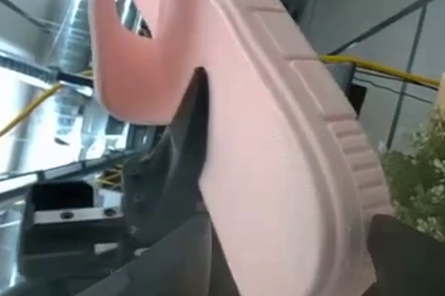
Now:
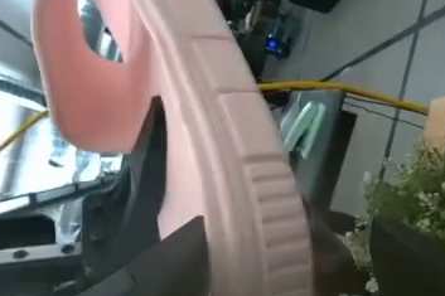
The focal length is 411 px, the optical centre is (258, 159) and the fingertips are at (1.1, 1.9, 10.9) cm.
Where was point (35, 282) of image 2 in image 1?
[82, 241]
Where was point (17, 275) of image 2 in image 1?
[64, 233]
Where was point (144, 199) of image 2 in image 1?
[186, 165]
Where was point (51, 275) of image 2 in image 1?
[94, 235]
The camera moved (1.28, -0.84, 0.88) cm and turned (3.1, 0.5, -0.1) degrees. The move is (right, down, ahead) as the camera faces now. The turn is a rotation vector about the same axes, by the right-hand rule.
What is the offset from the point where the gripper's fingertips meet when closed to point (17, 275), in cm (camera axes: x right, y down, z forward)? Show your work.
Same point in image 1: (64, 233)
Lens distortion: small
With the camera's turn undone = (64, 233) rotated by (-3.1, -0.5, 0.1) degrees = (57, 256)
Shift in x = 57 - 17 = 40 px
Pixels from centre = 57 - 258 = -201 px
Depth = (focal length * move right - pixels from centre * move ahead) / shift = (411 * 1.28 - (-201) * 0.88) / 40 = (526.08 - (-176.88)) / 40 = 702.96 / 40 = 17.6 cm
Right of the camera ~ -10.5 cm
Down from the camera ~ 5.0 cm
From the fingertips = (right, down, depth) - fingertips = (-10.5, 5.0, 17.6) - (1.1, 1.9, 10.9) = (-11.6, 3.1, 6.7) cm
Between the fingers? no
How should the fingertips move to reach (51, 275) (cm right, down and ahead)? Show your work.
Same point in image 1: (94, 235)
Lens distortion: small
With the camera's turn undone = (94, 235) rotated by (-3.1, -0.5, 0.1) degrees = (88, 258)
Shift in x = 88 - 51 = 37 px
Pixels from centre = 88 - 258 = -170 px
Depth = (focal length * move right - pixels from centre * move ahead) / shift = (411 * 1.28 - (-170) * 0.88) / 37 = (526.08 - (-149.6)) / 37 = 675.68 / 37 = 18.3 cm
Right of the camera = (x - centre x) * depth / focal length = (51 - 258) * 18.3 / 411 = -9.2 cm
Down from the camera = (y - centre y) * depth / focal length = (275 - 159) * 18.3 / 411 = 5.2 cm
From the fingertips = (right, down, depth) - fingertips = (-9.2, 5.2, 18.3) - (1.1, 1.9, 10.9) = (-10.3, 3.3, 7.4) cm
Between the fingers? no
